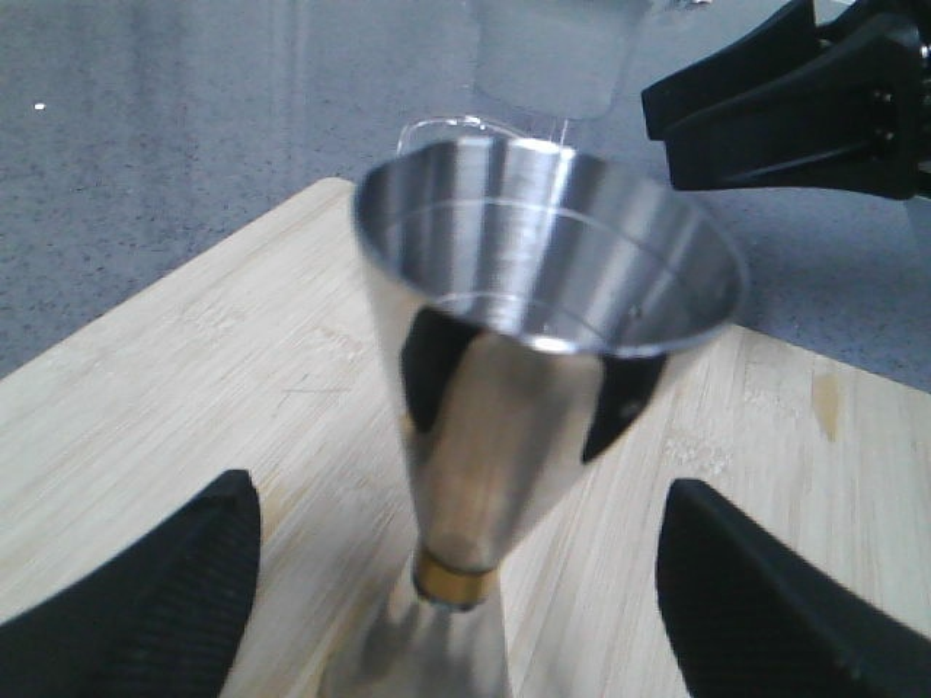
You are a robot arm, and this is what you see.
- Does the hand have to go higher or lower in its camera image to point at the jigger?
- up
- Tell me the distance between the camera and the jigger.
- approx. 10.4 centimetres
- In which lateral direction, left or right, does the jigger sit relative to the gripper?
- right
